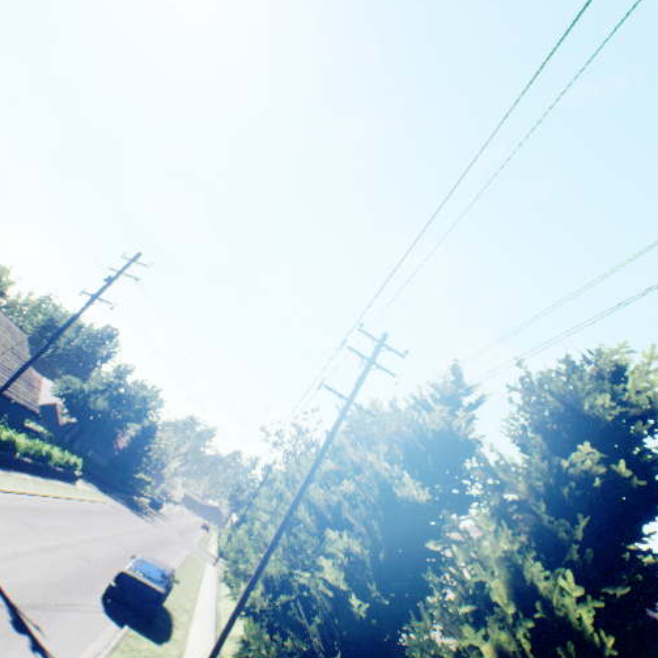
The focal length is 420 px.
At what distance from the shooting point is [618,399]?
261 inches

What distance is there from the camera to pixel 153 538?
3515 cm

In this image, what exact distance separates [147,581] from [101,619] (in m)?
1.72

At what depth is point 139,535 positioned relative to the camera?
105 ft

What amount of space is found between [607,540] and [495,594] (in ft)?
7.49

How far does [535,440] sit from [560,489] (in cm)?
75

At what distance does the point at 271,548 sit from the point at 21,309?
68.8m

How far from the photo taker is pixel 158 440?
6605 cm

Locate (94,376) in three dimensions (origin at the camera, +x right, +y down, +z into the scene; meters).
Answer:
(-33.08, 6.80, 59.64)

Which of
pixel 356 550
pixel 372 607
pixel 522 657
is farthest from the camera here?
pixel 356 550

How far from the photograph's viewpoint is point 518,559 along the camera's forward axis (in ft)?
15.9

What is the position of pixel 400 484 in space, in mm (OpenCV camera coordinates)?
(1816, 3915, 10462)

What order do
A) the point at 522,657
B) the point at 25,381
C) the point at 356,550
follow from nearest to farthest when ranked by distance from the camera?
the point at 522,657
the point at 356,550
the point at 25,381

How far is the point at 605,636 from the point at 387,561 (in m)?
6.11

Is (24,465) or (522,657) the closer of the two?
(522,657)

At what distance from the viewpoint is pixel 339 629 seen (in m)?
9.25

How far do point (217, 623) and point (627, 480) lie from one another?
838 inches

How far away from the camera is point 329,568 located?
964 cm

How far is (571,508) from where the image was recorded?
536 centimetres

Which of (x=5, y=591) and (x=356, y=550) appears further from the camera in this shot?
(x=5, y=591)

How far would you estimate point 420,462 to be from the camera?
439 inches

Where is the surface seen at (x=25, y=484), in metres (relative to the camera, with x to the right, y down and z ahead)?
(-17.59, 9.09, 24.50)

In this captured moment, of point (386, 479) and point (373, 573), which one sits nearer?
point (373, 573)
